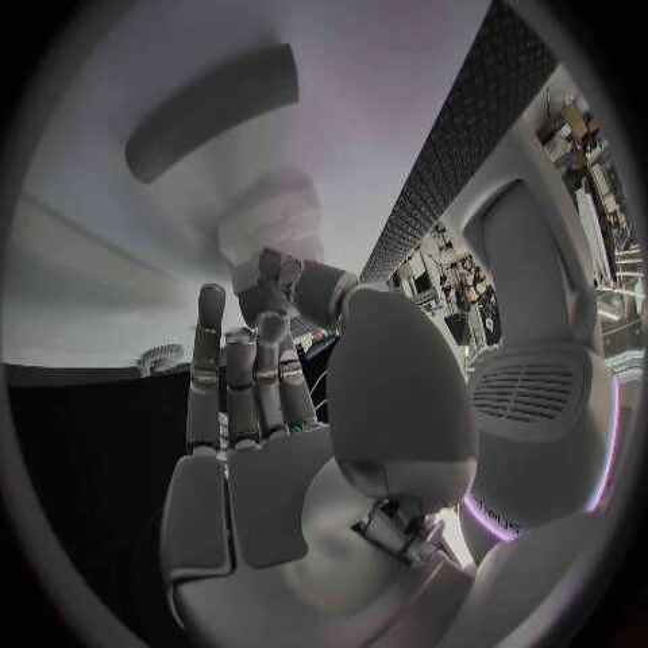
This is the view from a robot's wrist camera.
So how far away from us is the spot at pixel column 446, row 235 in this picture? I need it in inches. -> ~79.1 inches
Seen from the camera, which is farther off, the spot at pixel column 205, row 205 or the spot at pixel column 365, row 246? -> the spot at pixel column 365, row 246
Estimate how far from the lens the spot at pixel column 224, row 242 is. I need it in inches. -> ~3.4 inches
